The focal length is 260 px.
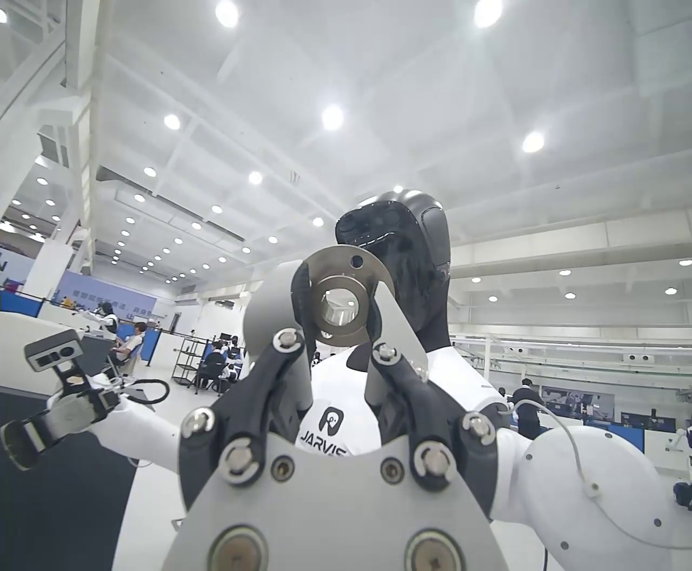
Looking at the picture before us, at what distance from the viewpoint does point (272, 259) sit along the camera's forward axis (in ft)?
27.231

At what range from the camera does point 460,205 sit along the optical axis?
5.328m

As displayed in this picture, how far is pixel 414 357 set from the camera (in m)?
0.091

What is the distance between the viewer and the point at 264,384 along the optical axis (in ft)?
0.252

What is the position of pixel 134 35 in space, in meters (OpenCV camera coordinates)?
(-3.059, -3.819, 3.468)

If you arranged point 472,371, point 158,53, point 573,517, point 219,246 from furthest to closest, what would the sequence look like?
point 219,246 → point 158,53 → point 472,371 → point 573,517

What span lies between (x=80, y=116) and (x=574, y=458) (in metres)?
7.234

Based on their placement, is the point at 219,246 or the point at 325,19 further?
the point at 219,246

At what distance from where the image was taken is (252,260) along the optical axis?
26.892ft

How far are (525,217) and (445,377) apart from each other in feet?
20.556

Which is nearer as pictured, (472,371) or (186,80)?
(472,371)

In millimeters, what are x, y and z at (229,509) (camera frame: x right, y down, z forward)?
(-23, 47, 52)

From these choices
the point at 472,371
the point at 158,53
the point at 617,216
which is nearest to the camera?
the point at 472,371

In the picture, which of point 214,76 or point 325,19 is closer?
point 325,19

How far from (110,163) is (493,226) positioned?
8955mm

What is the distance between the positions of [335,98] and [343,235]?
4.569m

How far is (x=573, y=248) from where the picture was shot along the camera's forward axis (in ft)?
15.615

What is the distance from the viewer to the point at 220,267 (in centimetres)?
808.0

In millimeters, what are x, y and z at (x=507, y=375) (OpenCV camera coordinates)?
(4841, 2460, 7148)

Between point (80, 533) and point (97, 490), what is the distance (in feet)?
0.556

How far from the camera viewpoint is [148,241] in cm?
747.3

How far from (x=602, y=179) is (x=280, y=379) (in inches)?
243.81

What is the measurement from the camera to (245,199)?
6.235 m
